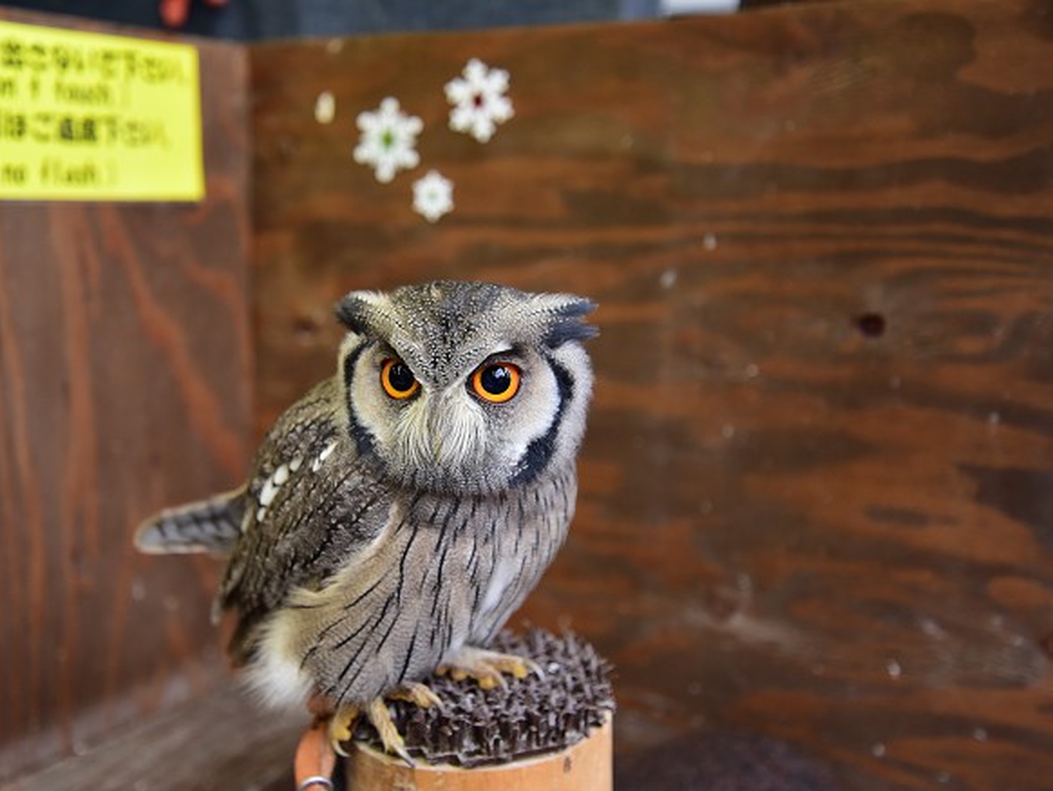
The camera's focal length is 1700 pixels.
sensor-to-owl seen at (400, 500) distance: 55 cm.
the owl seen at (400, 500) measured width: 10 cm.
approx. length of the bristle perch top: 8 cm.
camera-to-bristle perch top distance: 56 cm.
